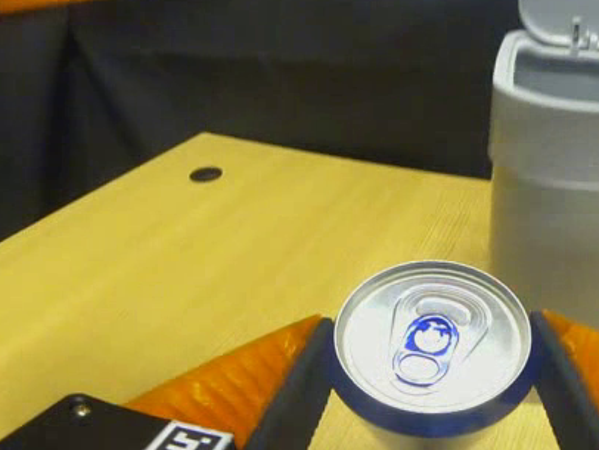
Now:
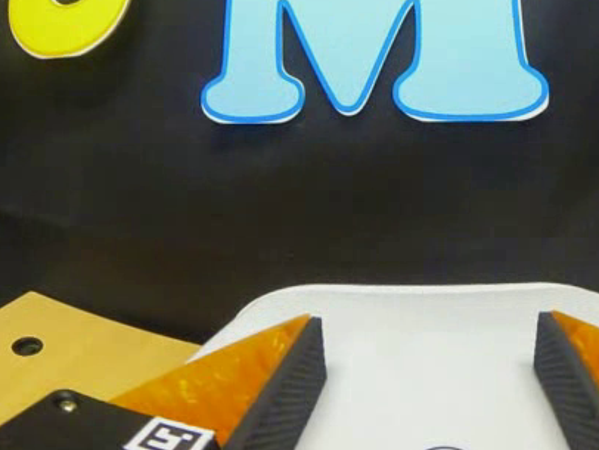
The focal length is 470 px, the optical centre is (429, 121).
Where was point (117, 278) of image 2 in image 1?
[305, 104]
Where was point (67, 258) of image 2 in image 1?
[254, 92]
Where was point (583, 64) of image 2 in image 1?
out of view
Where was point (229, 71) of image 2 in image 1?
out of view
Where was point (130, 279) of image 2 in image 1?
[319, 103]
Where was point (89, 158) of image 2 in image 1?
out of view
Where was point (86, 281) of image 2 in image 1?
[270, 111]
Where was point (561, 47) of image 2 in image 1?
out of view
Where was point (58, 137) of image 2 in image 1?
out of view
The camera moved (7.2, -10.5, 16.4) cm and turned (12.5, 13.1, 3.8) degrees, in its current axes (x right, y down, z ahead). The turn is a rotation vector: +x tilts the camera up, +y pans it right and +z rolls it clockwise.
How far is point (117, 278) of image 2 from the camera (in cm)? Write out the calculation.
In image 1: (305, 104)
Lens distortion: too large to triangulate
Depth by eye ≈ 52.5 cm
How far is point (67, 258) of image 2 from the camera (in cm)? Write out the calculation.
In image 1: (254, 92)
Lens distortion: too large to triangulate
Depth by eye ≈ 52.6 cm
